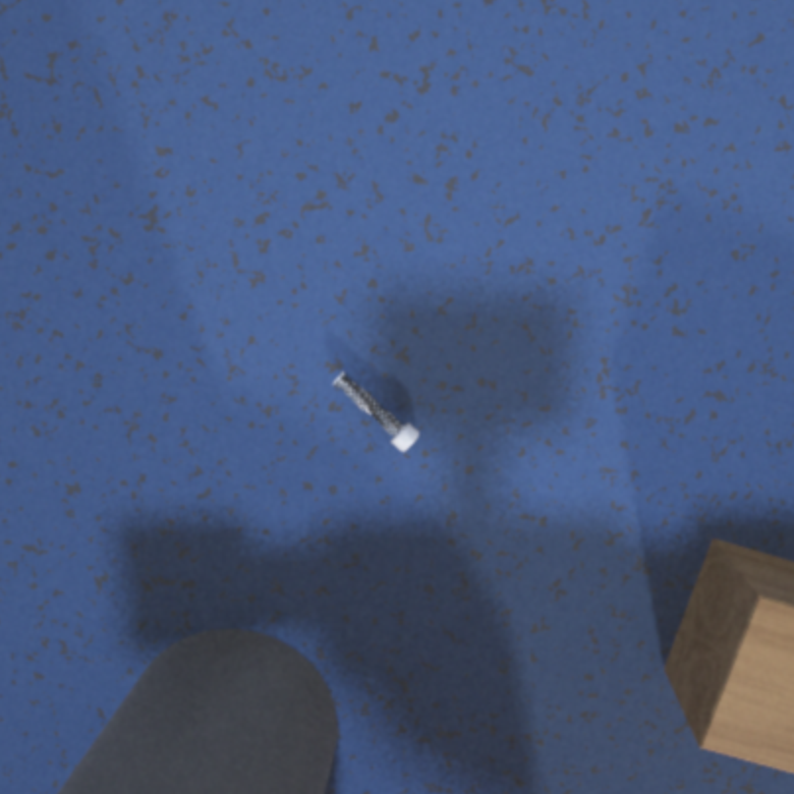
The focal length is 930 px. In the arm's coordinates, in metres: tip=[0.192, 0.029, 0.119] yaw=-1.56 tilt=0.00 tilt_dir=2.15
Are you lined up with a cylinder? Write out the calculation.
Cylinder: at (195, 773)
Going straight down, the gripper lands at: (463, 458)
Error right in the picture ≈ -0.052 m
Error up in the picture ≈ -0.046 m
Picture right, in the arm's axes = (cos(yaw), sin(yaw)) = (cos(-1.56), sin(-1.56)) = (0.011, -1.000)
Picture up, in the arm's axes = (-sin(yaw), cos(yaw)) = (1.000, 0.011)
Move = error right × picture right + error up × picture up = -0.052 × (0.011, -1.000) + (-0.046) × (1.000, 0.011) = (-0.047, 0.051) m
Target = tip + move = (0.192, 0.029) + (-0.047, 0.051) = (0.145, 0.080) m
Distance to move = √((-0.047)² + 0.051²) = 0.069 m
Lined up (within 0.02 m)? 0.069 ≥ 0.02, so no
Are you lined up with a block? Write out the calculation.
Block: at (785, 665)
Going straight down, the gripper lands at: (463, 458)
Error right in the picture ≈ 0.071 m
Error up in the picture ≈ -0.038 m
Picture right, in the arm's axes = (cos(yaw), sin(yaw)) = (cos(-1.56), sin(-1.56)) = (0.011, -1.000)
Picture up, in the arm's axes = (-sin(yaw), cos(yaw)) = (1.000, 0.011)
Move = error right × picture right + error up × picture up = 0.071 × (0.011, -1.000) + (-0.038) × (1.000, 0.011) = (-0.037, -0.071) m
Target = tip + move = (0.192, 0.029) + (-0.037, -0.071) = (0.155, -0.042) m
Distance to move = √((-0.037)² + (-0.071)²) = 0.080 m
Lined up (within 0.02 m)? 0.080 ≥ 0.02, so no
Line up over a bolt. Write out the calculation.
Bolt: at (378, 413)
Going straight down, the gripper lands at: (463, 458)
Error right in the picture ≈ -0.020 m
Error up in the picture ≈ 0.012 m
Picture right, in the arm's axes = (cos(yaw), sin(yaw)) = (cos(-1.56), sin(-1.56)) = (0.011, -1.000)
Picture up, in the arm's axes = (-sin(yaw), cos(yaw)) = (1.000, 0.011)
Move = error right × picture right + error up × picture up = -0.020 × (0.011, -1.000) + 0.012 × (1.000, 0.011) = (0.012, 0.020) m
Target = tip + move = (0.192, 0.029) + (0.012, 0.020) = (0.204, 0.049) m
Distance to move = √(0.012² + 0.020²) = 0.023 m
Lined up to begin with (within 0.02 m)? 0.023 ≥ 0.02, so no
